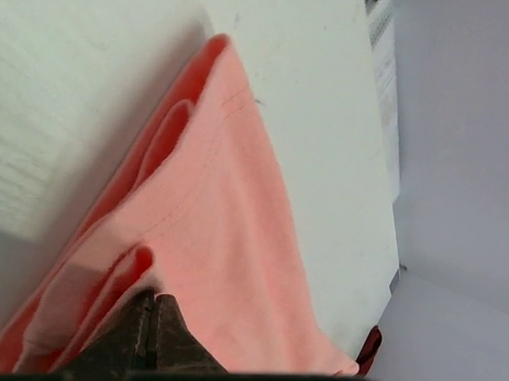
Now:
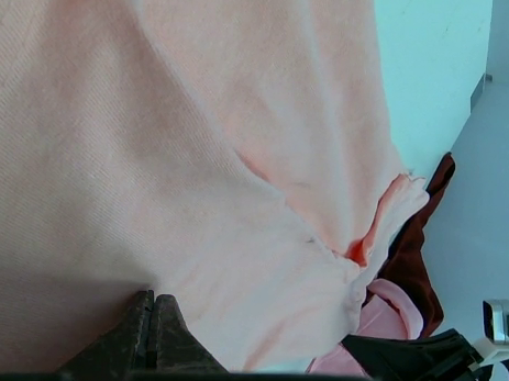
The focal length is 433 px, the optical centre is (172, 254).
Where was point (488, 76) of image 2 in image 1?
[403, 267]
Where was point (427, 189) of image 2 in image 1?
[357, 359]
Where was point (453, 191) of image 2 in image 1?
[381, 359]
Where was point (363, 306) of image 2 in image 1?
out of view
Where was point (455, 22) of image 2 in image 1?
[367, 249]
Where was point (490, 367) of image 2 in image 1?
out of view
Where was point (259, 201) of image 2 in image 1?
out of view
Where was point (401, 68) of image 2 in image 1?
[328, 285]
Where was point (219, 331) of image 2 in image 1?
out of view
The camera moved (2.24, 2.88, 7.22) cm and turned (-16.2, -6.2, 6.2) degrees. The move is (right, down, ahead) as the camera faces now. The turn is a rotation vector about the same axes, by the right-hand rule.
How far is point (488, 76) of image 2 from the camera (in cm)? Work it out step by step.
Same point in image 1: (403, 267)
Lens distortion: too large to triangulate
Depth ≈ 68.0 cm
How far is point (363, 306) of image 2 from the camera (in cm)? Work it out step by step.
Same point in image 1: out of view, so can't triangulate
Depth ≈ 64.7 cm
